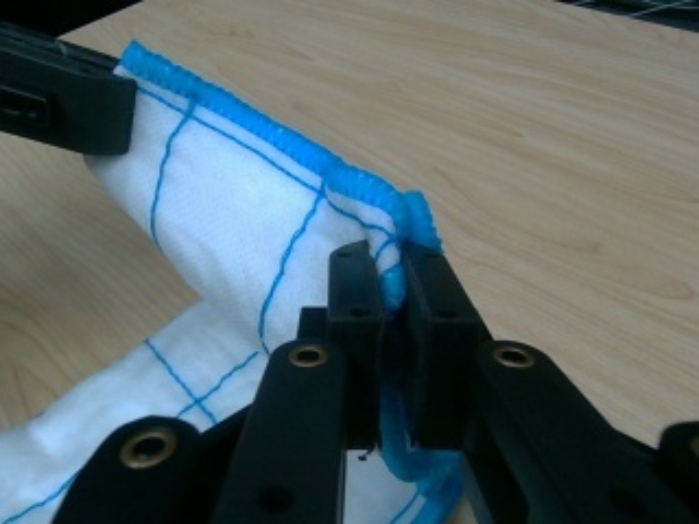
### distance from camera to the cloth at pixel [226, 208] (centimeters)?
around 11 centimeters

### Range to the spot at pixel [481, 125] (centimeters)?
around 30 centimeters

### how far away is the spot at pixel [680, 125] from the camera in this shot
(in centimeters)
around 29 centimeters

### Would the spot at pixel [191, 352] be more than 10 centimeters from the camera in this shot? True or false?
true

